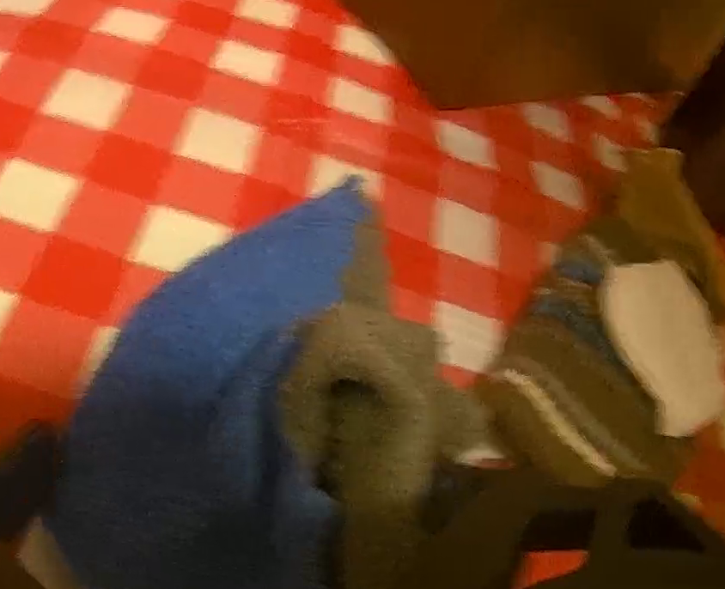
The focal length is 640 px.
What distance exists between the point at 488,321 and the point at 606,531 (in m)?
0.167

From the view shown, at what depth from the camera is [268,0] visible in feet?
1.034

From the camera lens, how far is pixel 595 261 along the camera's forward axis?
26.8 cm

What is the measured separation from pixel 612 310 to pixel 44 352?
202 millimetres

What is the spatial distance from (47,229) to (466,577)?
0.174 m

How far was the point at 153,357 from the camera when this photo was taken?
0.502ft

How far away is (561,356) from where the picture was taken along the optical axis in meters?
0.226

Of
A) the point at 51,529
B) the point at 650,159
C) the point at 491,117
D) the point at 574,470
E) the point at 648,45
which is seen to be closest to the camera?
the point at 51,529

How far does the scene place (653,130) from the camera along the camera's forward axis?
1.356ft

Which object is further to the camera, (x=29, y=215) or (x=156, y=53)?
(x=156, y=53)

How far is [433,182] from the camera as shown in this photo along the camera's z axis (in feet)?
0.914

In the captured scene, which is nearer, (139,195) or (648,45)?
(139,195)

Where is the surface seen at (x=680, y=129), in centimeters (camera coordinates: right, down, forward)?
(21.6, -10.5, 38.2)

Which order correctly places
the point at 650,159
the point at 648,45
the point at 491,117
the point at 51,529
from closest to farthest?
the point at 51,529, the point at 650,159, the point at 491,117, the point at 648,45

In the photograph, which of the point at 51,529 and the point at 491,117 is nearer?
the point at 51,529

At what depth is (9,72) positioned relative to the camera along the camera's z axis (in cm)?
22.0

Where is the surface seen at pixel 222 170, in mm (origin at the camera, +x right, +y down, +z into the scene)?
(-52, -47, 235)

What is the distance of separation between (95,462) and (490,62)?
0.823ft

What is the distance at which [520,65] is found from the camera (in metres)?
0.313

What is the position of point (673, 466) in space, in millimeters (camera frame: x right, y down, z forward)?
(120, 63, 216)

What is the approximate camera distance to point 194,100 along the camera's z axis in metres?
0.250

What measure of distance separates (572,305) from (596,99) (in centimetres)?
21.5

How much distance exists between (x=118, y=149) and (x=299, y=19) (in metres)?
0.143
